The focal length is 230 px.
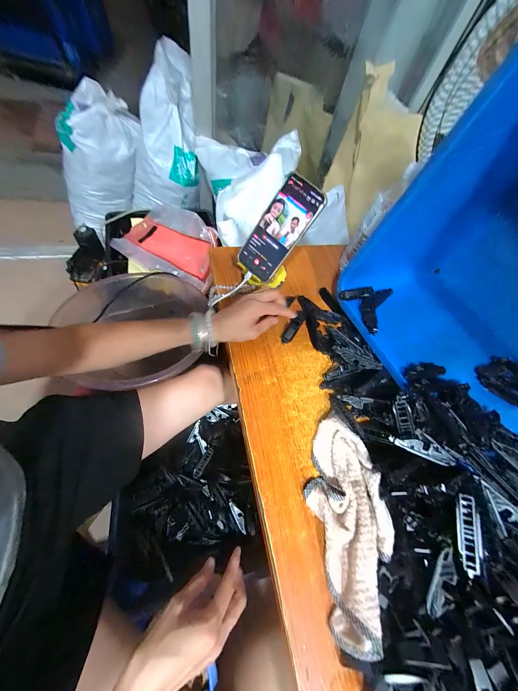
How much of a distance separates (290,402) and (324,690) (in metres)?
0.29

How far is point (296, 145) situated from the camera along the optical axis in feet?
3.07

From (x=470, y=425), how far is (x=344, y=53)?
5.618 ft

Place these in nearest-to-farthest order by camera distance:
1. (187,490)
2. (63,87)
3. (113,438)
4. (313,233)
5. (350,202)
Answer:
(113,438) < (187,490) < (313,233) < (350,202) < (63,87)

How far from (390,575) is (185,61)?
4.881 feet

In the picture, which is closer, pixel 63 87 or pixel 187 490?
pixel 187 490

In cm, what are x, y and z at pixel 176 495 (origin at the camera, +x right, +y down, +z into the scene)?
(-19.6, 35.3, 54.3)

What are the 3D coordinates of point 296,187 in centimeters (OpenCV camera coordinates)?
(6.2, -25.9, 37.7)

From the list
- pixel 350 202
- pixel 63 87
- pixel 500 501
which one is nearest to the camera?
pixel 500 501

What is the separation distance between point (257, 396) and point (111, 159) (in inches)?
42.69

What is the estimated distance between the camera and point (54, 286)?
1.20 m

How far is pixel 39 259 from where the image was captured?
1.13m

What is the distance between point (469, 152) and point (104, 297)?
0.79 m

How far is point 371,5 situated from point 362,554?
5.646 ft

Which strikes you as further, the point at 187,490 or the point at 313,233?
the point at 313,233

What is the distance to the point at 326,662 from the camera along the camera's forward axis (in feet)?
0.79

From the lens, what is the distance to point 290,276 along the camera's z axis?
0.50 m

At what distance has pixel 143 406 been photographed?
0.45 meters

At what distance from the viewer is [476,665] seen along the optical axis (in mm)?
226

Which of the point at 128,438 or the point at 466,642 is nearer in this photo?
the point at 466,642

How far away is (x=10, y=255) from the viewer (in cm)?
110.5

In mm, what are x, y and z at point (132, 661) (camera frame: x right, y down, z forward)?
(-114, 285, 208)

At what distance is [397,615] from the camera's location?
245 mm
